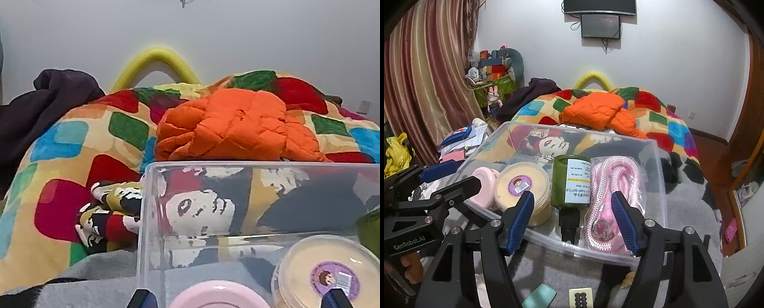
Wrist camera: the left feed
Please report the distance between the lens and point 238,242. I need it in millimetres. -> Point 238,242 sits about 257 millimetres away.
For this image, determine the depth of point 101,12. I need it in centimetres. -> Maybe 150.0 centimetres.
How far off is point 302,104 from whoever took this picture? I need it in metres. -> Its depth is about 0.837 metres.
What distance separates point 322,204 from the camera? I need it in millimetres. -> The depth is 252 millimetres.
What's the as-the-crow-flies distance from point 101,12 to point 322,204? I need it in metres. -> My estimate is 1.587 metres.
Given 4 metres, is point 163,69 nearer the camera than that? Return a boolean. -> True
